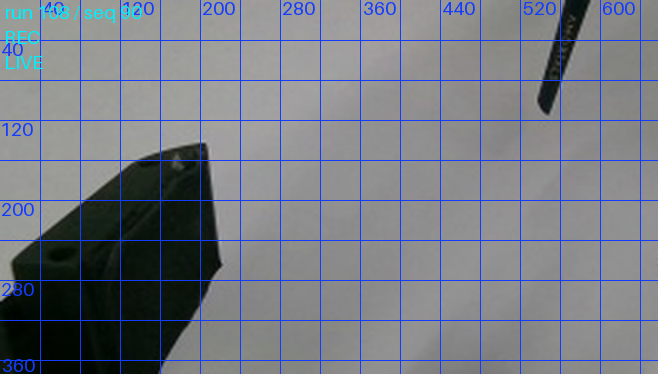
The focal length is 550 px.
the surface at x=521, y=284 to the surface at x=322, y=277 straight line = 63 mm
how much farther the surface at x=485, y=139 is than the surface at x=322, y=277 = 28 mm
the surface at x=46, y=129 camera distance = 221 mm
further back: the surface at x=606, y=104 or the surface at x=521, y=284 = the surface at x=606, y=104
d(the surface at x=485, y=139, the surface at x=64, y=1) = 205 mm
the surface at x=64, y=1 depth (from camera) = 268 mm
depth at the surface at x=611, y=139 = 198 mm
